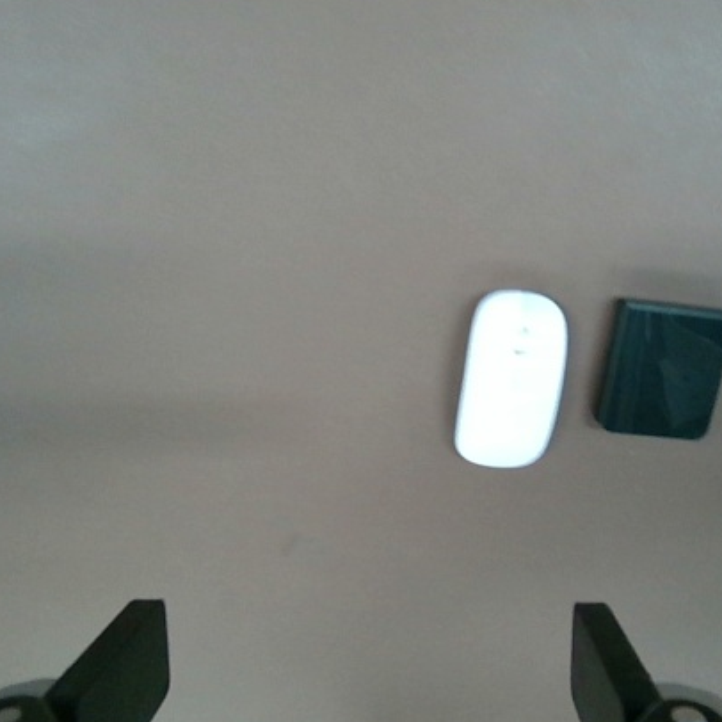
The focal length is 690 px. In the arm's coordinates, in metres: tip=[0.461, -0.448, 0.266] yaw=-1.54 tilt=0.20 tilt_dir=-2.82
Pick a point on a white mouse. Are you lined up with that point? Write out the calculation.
White mouse: pixel (516, 345)
Going straight down, the gripper lands at: (369, 361)
Gap right in the image ~ 0.086 m
Gap up in the image ~ 0.012 m
Image right, in the arm's axes = (cos(yaw), sin(yaw)) = (cos(-1.54), sin(-1.54)) = (0.031, -1.000)
Image up, in the arm's axes = (-sin(yaw), cos(yaw)) = (1.000, 0.031)
Move = gap right * image right + gap up * image up = 0.086 * (0.031, -1.000) + 0.012 * (1.000, 0.031) = (0.015, -0.086) m
Target = tip + move = (0.461, -0.448) + (0.015, -0.086) = (0.476, -0.534) m
Length of the move = sqrt(0.015**2 + (-0.086)**2) = 0.087 m
Lined up (within 0.02 m)? 0.087 >= 0.02, so no
